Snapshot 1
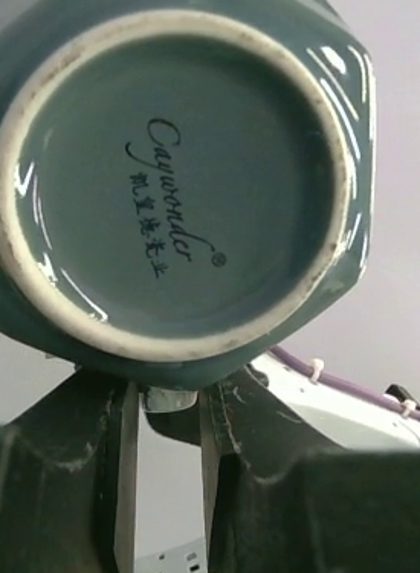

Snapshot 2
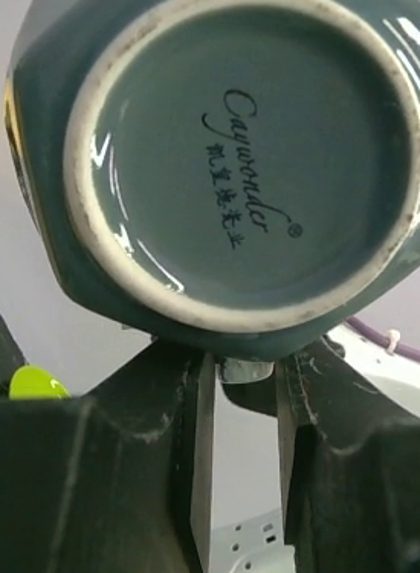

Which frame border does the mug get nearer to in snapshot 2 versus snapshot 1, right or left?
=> right
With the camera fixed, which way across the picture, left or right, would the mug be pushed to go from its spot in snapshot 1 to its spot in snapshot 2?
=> right
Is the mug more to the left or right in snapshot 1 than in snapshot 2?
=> left
